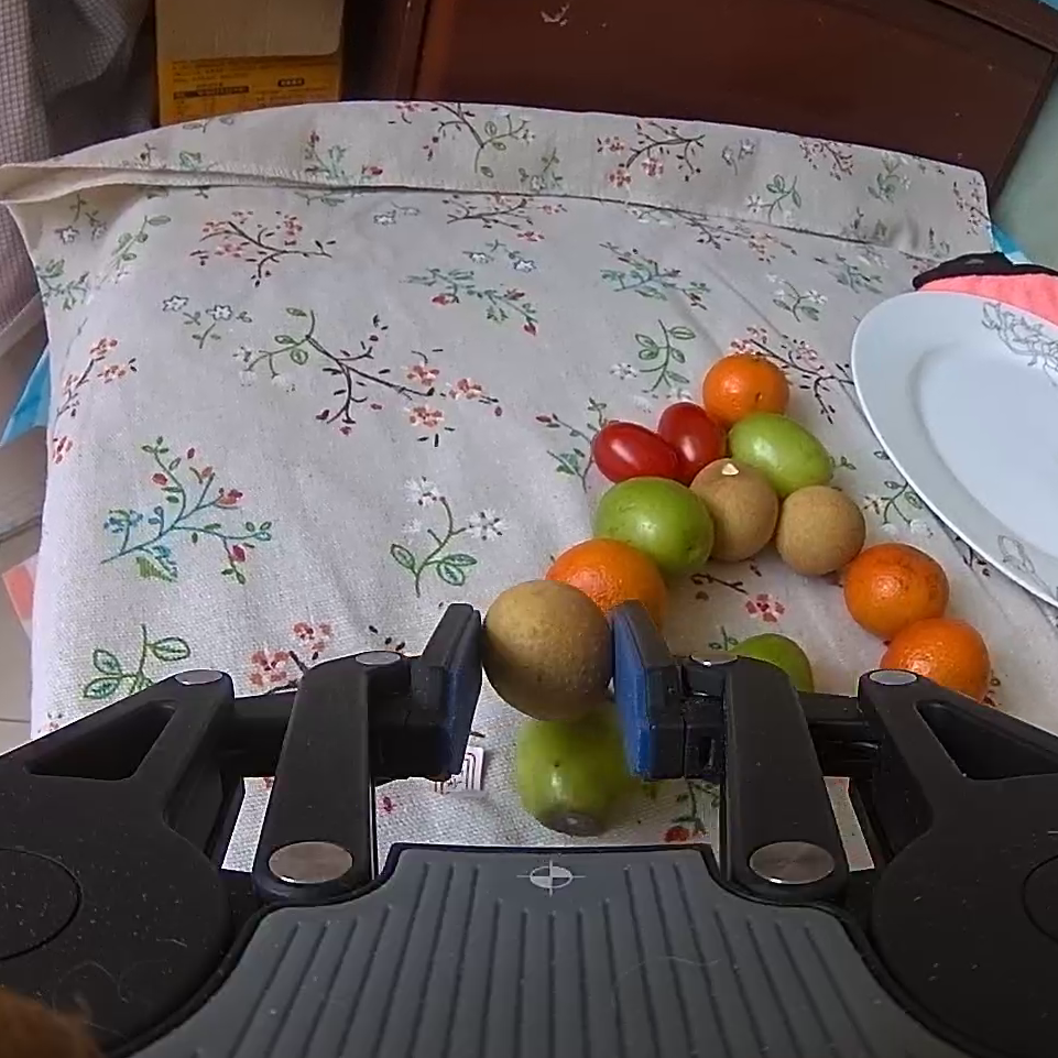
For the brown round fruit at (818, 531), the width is 3cm.
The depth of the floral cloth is 28cm.
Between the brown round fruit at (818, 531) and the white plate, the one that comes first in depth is the brown round fruit.
